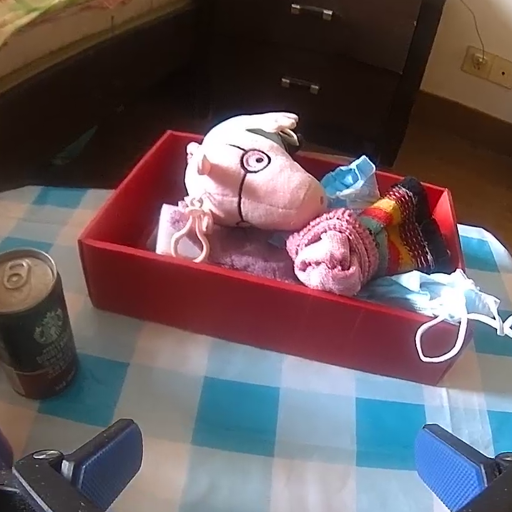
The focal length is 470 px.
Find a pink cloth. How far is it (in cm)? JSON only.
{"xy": [333, 253], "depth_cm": 28.8}
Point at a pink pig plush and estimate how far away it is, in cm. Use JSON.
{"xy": [243, 177], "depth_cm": 30.5}
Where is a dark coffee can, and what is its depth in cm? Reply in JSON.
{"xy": [17, 290], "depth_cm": 24.0}
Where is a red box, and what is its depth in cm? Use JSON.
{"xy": [201, 298], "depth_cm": 32.4}
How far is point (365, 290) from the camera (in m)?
0.331
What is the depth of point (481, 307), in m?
0.272
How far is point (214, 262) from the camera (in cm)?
32.9
